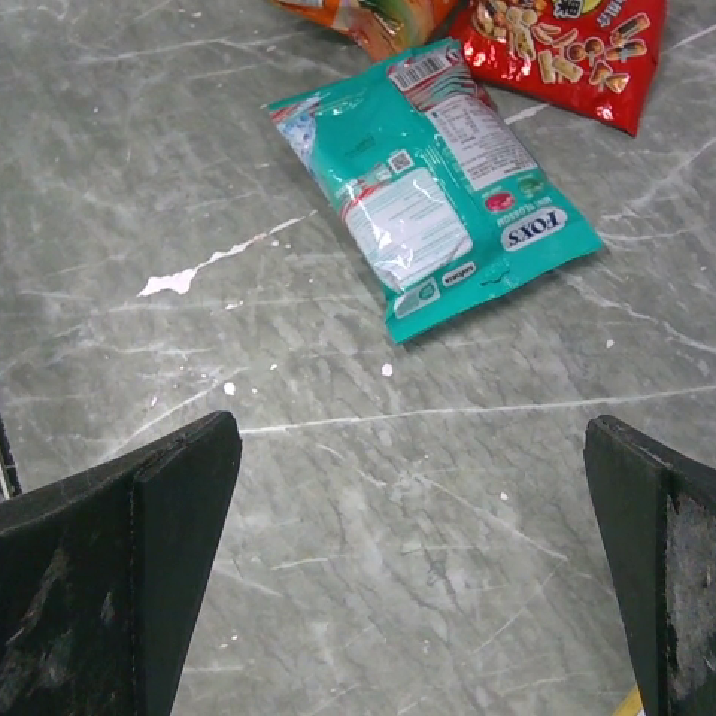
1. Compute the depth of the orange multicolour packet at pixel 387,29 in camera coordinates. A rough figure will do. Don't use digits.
Thirty-eight centimetres.
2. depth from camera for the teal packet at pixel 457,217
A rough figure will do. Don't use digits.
Thirty-four centimetres.
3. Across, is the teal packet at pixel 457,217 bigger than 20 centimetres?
No.
